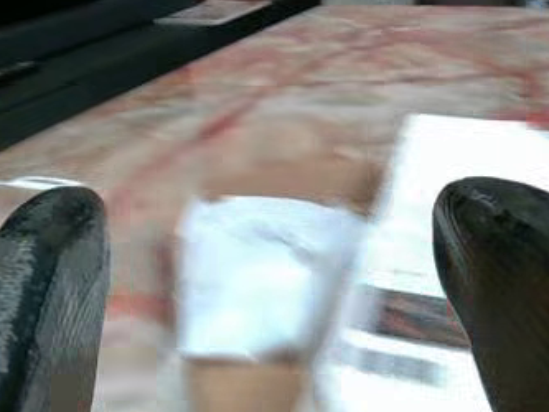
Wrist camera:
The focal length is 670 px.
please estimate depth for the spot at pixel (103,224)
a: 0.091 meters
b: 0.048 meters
a
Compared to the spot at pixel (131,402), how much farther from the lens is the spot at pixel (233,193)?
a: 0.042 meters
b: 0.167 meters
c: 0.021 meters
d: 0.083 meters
b
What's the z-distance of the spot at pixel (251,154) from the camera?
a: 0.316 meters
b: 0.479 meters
b
